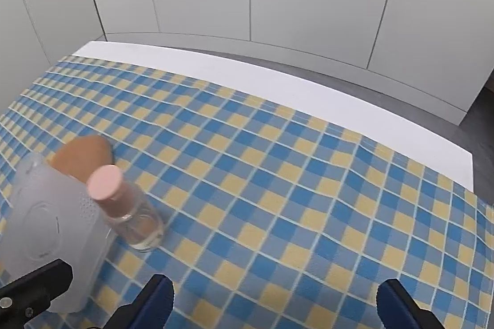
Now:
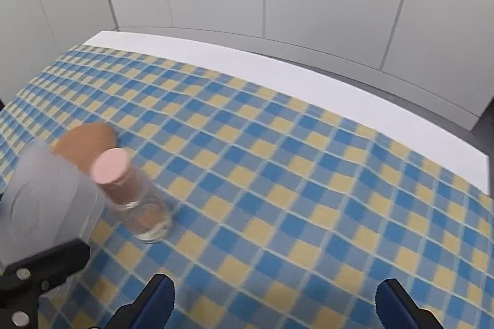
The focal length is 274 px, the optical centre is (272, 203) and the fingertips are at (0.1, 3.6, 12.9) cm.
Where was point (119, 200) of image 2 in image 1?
[114, 214]
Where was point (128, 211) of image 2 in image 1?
[124, 223]
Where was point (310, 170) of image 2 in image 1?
[299, 175]
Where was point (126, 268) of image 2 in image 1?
[126, 276]
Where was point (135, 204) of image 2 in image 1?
[130, 216]
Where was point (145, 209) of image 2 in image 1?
[140, 220]
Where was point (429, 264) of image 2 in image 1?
[415, 260]
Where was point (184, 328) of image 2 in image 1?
out of view
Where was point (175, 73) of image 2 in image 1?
[165, 83]
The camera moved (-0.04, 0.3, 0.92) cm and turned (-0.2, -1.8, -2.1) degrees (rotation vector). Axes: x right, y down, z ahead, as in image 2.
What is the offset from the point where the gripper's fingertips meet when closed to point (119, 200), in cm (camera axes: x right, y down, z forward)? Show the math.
Match in image 1: (114, 214)
Lens distortion: too large to triangulate
Depth by eye ≈ 11.4 cm
Right of the camera ≈ -7.2 cm
Down from the camera ≈ -0.1 cm
Offset = (right, down, depth) - fingertips = (-7.2, -0.1, 11.4) - (0.1, 3.6, 12.9) = (-7.3, -3.7, -1.5) cm
Between the fingers? no
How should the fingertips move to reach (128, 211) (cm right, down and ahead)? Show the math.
Match in image 1: (124, 223)
Lens distortion: too large to triangulate
Depth by eye ≈ 12.2 cm
Right of the camera ≈ -7.1 cm
Down from the camera ≈ 0.4 cm
Offset = (right, down, depth) - fingertips = (-7.1, 0.4, 12.2) - (0.1, 3.6, 12.9) = (-7.2, -3.2, -0.7) cm
Between the fingers? no
